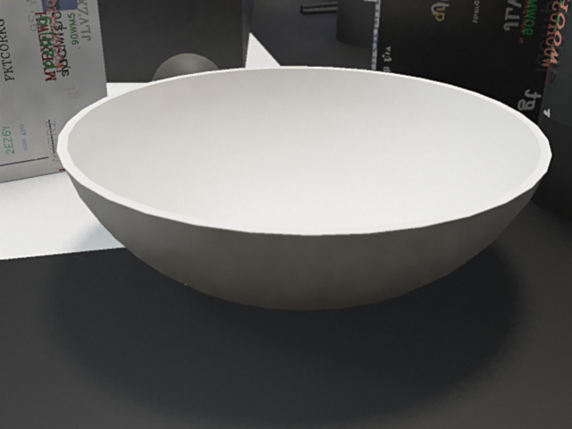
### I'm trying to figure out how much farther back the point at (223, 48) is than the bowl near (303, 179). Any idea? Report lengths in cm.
16.6

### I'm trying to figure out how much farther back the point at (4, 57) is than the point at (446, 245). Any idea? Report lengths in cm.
11.7

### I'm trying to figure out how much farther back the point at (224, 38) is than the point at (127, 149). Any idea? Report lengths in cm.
19.8

